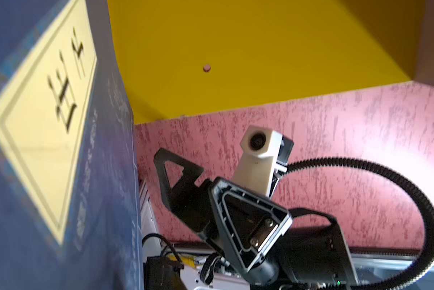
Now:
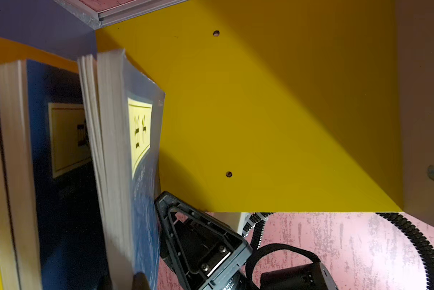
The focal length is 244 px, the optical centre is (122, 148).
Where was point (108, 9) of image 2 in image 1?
out of view
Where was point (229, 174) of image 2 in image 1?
[207, 68]
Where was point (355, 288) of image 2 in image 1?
[342, 176]
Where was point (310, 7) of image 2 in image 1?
out of view
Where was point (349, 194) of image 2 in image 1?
[350, 71]
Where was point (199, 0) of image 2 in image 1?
out of view
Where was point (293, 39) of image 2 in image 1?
out of view
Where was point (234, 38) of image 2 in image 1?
out of view
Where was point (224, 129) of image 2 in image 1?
[200, 10]
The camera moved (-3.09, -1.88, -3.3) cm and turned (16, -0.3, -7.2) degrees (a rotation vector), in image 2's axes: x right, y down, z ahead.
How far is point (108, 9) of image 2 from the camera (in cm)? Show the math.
Same point in image 1: out of view, so can't triangulate
Depth: about 67.3 cm
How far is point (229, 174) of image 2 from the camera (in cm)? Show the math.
Same point in image 1: (207, 68)
Lens distortion: small, but non-square pixels can throw off triangulation
Depth: about 24.5 cm
